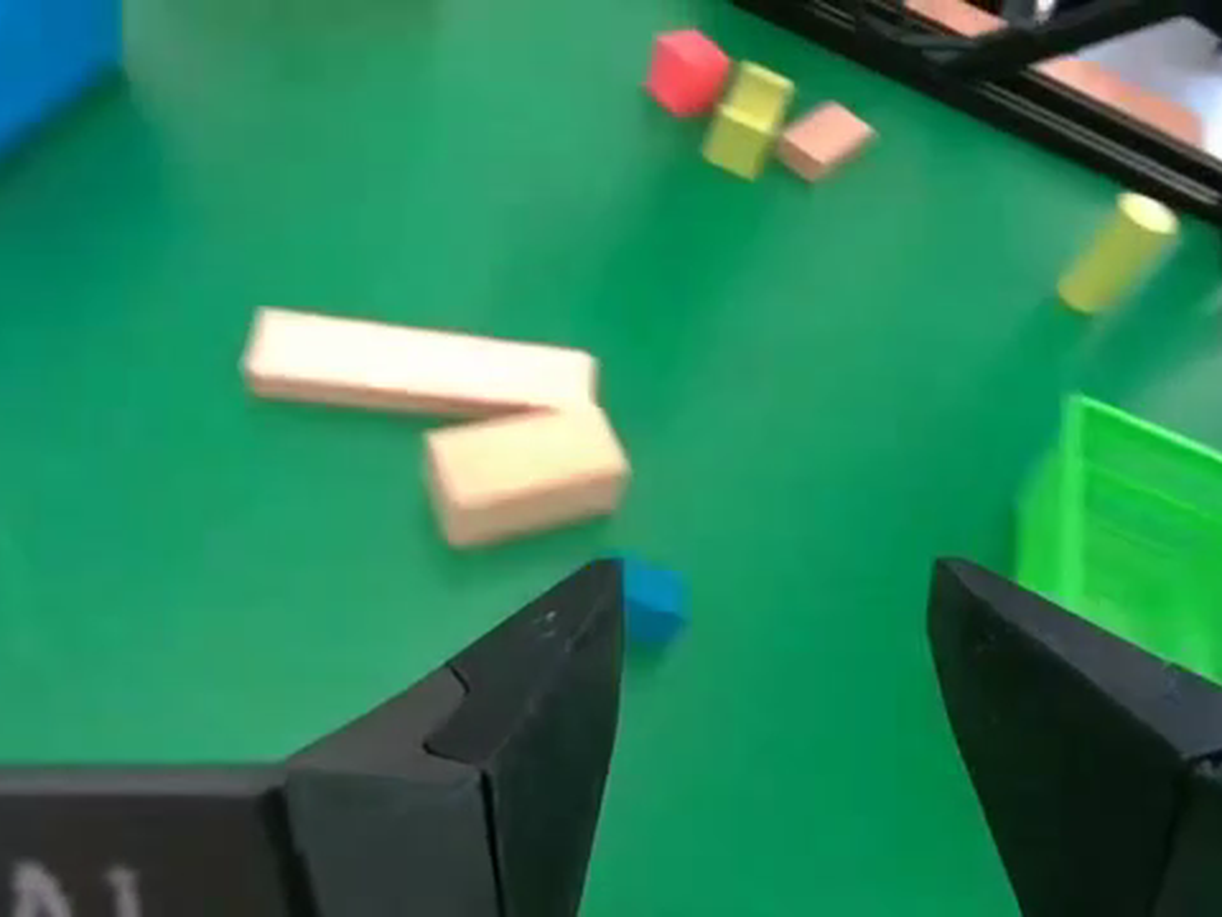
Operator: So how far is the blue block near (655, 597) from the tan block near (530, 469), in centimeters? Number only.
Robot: 5.8
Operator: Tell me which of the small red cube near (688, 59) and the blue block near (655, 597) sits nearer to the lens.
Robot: blue block
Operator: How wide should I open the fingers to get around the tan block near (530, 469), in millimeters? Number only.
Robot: 39
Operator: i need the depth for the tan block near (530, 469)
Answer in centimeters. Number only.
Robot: 27.2
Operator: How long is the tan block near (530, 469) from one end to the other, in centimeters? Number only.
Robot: 6.4
